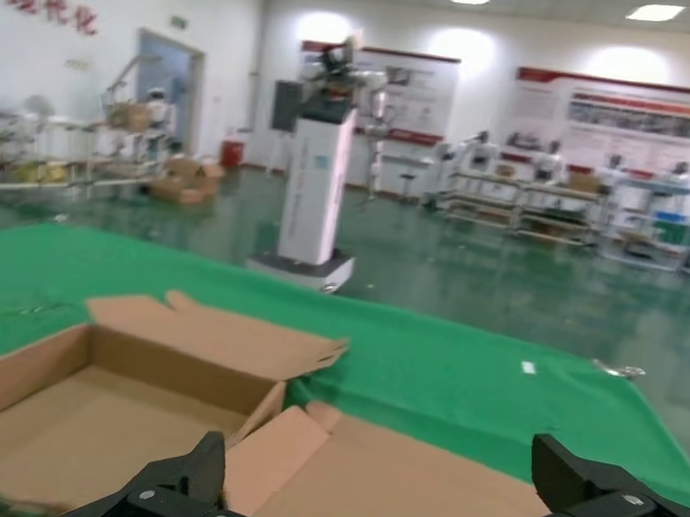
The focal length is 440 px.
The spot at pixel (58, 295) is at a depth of sixty-five centimetres.
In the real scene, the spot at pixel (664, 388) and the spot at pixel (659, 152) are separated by four hundred thirty-nine centimetres, point to point.
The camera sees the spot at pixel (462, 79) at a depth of six hundred eleven centimetres.
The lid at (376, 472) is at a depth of forty centimetres.
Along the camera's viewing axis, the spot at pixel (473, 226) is five hundred ninety-two centimetres out.
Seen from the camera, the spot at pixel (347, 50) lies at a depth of two hundred sixty-one centimetres.
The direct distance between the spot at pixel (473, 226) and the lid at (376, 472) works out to five hundred eighty centimetres.
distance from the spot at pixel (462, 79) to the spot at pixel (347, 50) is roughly four hundred seven centimetres
